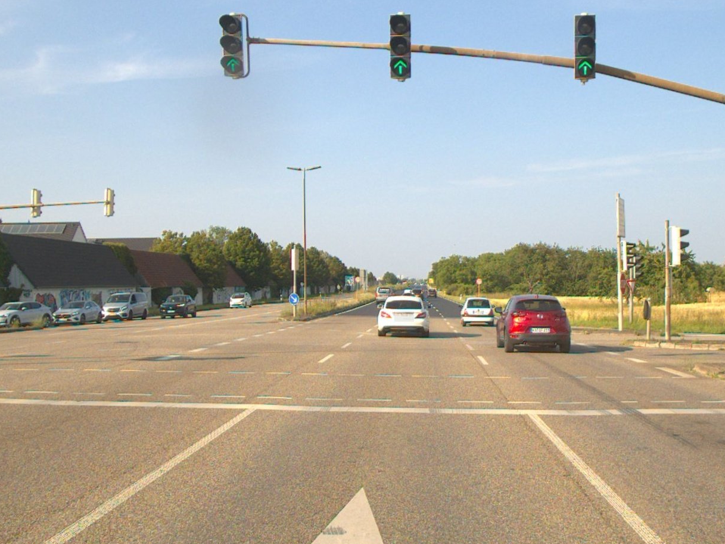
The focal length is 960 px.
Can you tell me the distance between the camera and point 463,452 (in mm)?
9869

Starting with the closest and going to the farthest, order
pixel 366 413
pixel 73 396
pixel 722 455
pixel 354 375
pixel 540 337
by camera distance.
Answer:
1. pixel 722 455
2. pixel 366 413
3. pixel 73 396
4. pixel 354 375
5. pixel 540 337

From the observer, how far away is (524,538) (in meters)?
6.20

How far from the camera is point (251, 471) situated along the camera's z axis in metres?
8.59

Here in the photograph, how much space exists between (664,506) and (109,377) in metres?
12.8

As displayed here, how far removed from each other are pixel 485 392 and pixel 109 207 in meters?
30.5

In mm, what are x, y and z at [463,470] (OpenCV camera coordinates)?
(934, 1742, 8805)

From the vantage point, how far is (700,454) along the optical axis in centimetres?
962

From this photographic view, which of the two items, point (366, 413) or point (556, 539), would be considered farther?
point (366, 413)

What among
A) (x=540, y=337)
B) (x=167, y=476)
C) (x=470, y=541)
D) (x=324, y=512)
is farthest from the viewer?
(x=540, y=337)

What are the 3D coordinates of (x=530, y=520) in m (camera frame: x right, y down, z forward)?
(1.20, 1.69, 6.79)

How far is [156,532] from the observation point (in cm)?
641

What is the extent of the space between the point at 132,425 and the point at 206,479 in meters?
3.50

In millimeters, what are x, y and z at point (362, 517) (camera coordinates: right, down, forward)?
(2, 1665, 6809)

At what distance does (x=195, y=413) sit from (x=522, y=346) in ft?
45.7

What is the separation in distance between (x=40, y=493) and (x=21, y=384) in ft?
31.7

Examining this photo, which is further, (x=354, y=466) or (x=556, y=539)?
(x=354, y=466)

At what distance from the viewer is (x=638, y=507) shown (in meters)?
7.16

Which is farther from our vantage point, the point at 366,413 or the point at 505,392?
the point at 505,392

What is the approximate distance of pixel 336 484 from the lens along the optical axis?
8.09 meters

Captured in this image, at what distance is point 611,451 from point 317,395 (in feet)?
20.5

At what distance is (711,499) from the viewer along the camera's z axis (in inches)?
301

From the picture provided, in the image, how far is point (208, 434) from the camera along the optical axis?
10871 millimetres
